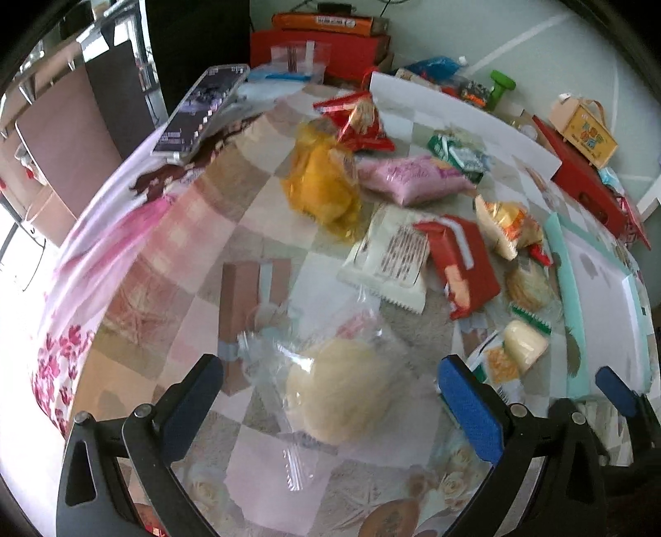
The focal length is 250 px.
Query: Find the distance between the spot at pixel (474, 135) and the camera.
Result: About 31.7 centimetres from the camera.
Query: Depth of the spot at pixel (512, 167) from the viewer?
Result: Estimated at 29.0 centimetres.
Query: So how far is the spot at pixel (490, 310) from the spot at pixel (317, 285)?
Result: Best guess: 14.6 centimetres.
Query: Using depth, how far is the spot at pixel (474, 135) from the spot at pixel (434, 303)?
Result: Looks like 33.5 centimetres.
Query: Out of the spot at pixel (200, 445) and the spot at pixel (317, 285), which is closer in?
Result: That would be the spot at pixel (200, 445).
